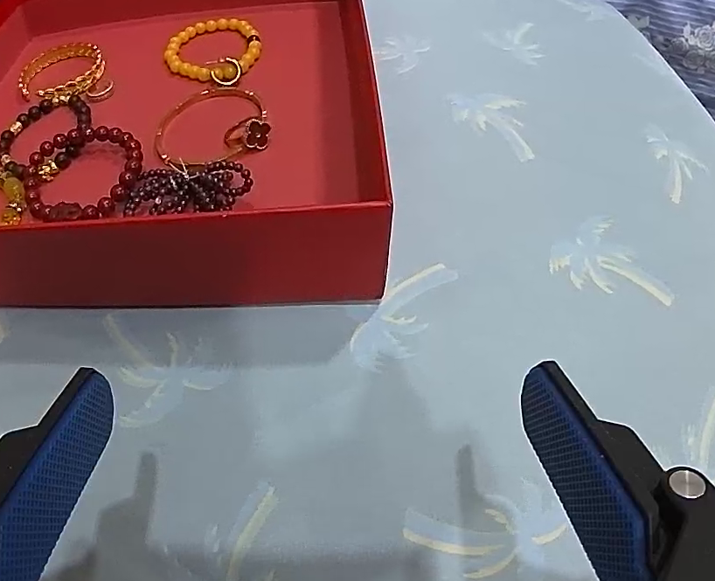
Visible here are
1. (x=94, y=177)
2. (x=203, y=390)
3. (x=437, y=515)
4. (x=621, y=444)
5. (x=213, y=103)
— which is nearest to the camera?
(x=621, y=444)

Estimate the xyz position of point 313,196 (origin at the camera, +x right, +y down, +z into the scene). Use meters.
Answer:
(-0.018, -0.039, 0.224)

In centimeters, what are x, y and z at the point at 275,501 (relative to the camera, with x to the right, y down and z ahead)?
(-2.4, 6.5, 15.7)

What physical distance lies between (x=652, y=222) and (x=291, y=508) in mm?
191

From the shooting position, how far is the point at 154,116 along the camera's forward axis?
257mm

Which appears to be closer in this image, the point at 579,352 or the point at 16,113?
the point at 579,352

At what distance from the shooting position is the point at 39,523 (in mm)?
70

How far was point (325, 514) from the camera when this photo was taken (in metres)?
0.15

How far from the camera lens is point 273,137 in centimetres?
24.6

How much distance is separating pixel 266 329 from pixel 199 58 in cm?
18.8

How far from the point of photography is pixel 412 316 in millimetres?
193

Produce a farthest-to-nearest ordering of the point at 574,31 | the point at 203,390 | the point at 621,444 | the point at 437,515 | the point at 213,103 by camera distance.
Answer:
the point at 574,31 → the point at 213,103 → the point at 203,390 → the point at 437,515 → the point at 621,444

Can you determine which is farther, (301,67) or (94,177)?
(301,67)

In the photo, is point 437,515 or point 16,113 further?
point 16,113

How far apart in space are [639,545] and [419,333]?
131 millimetres

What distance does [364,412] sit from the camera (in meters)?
0.17

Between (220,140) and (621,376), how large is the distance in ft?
0.66

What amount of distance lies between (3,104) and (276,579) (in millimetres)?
305

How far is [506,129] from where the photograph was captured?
0.821 ft

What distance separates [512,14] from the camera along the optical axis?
0.32 metres

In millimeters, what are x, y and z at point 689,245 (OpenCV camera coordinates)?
(150, -16, 212)

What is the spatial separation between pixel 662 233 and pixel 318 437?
171mm

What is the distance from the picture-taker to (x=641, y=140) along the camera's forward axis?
0.25 meters
